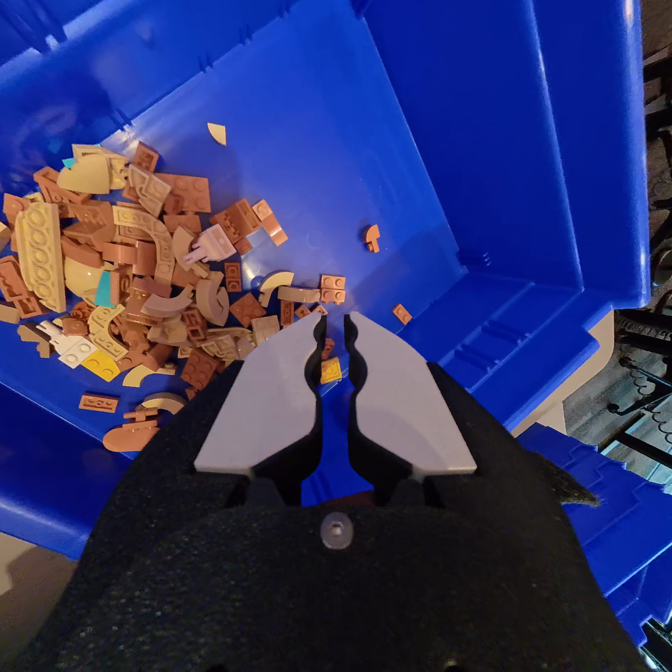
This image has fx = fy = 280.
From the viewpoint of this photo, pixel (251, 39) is 13.3 cm away.
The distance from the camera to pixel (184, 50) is 11.5 cm.
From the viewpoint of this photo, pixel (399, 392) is 8.3 cm away.
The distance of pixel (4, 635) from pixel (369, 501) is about 26.6 cm.
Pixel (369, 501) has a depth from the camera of 13.3 cm.
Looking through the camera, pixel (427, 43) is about 13.3 cm away.
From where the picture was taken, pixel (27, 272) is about 12.6 cm away.
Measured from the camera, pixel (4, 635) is 18.4 cm away.
